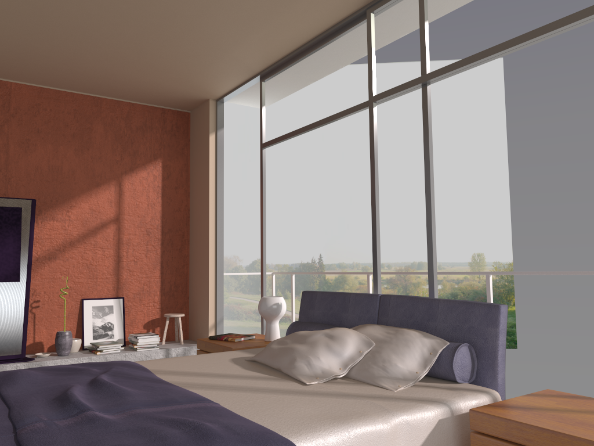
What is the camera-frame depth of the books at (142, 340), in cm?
568.4
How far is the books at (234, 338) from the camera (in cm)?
414.8
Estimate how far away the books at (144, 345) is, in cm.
566.1
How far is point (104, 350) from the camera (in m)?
5.473
